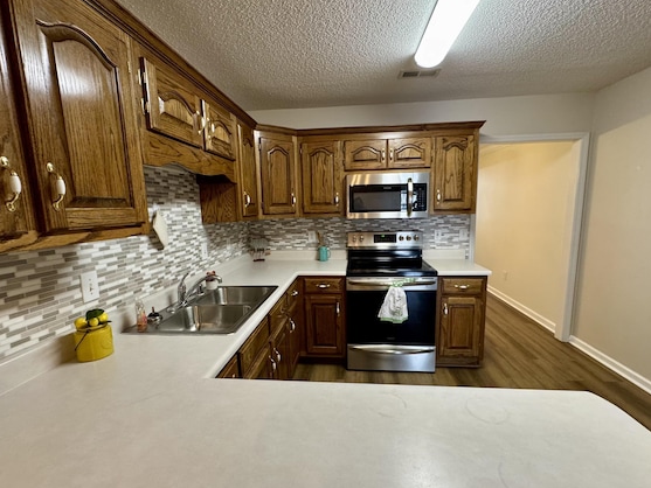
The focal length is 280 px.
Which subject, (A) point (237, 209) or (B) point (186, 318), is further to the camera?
(A) point (237, 209)

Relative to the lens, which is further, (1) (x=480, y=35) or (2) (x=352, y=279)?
(2) (x=352, y=279)

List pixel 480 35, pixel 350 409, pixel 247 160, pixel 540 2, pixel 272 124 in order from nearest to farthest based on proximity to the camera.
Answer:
pixel 350 409 < pixel 540 2 < pixel 480 35 < pixel 247 160 < pixel 272 124

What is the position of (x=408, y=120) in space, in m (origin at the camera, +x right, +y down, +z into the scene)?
(0.80, -1.19, 2.74)

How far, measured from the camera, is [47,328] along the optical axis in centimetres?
104

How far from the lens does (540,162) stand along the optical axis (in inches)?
127

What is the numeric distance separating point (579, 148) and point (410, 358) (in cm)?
251

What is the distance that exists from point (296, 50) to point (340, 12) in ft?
1.44

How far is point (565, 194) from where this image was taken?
2877 mm

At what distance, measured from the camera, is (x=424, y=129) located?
247 centimetres

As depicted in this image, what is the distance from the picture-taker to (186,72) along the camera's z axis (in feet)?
4.52

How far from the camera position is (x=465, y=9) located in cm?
129

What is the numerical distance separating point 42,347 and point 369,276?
6.33 feet

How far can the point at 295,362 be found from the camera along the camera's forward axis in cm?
229

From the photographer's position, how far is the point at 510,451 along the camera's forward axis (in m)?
0.61

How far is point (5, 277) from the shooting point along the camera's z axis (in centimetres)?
92

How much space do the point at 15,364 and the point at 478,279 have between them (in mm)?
2676

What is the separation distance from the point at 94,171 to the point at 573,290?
3787 mm

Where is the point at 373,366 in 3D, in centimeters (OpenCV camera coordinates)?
(42, 107, 242)

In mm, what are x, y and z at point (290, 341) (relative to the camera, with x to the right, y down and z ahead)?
(-273, 760, 2161)

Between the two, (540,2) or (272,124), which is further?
(272,124)

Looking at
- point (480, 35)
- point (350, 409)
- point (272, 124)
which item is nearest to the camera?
point (350, 409)

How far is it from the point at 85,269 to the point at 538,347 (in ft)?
11.9
